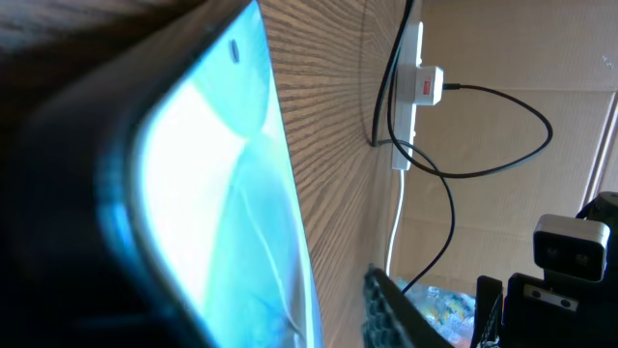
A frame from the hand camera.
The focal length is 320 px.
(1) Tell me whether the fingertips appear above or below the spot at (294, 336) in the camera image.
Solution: above
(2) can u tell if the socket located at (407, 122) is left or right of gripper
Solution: right
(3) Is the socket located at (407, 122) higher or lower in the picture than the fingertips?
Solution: higher
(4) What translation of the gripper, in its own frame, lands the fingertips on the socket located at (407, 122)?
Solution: 13.8 cm to the right / 5.5 cm down / 35.7 cm forward
